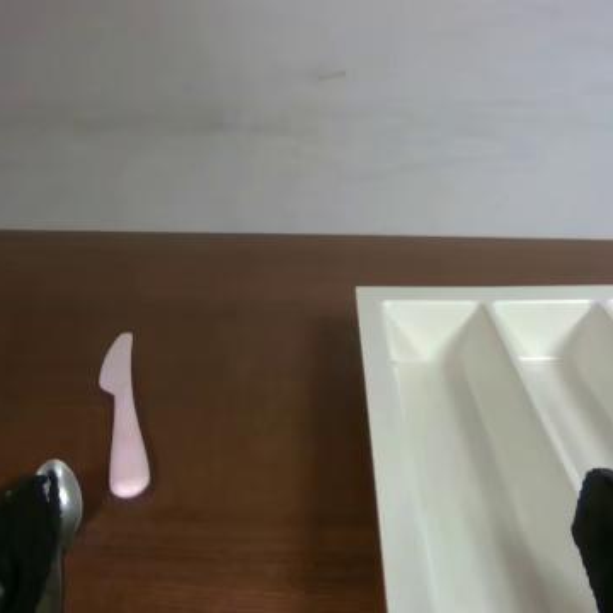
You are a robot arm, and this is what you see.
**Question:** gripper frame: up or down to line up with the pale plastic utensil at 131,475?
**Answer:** down

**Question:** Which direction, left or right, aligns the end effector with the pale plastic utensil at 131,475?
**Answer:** left

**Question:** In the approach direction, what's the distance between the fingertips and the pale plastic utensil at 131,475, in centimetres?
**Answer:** 16.4 centimetres

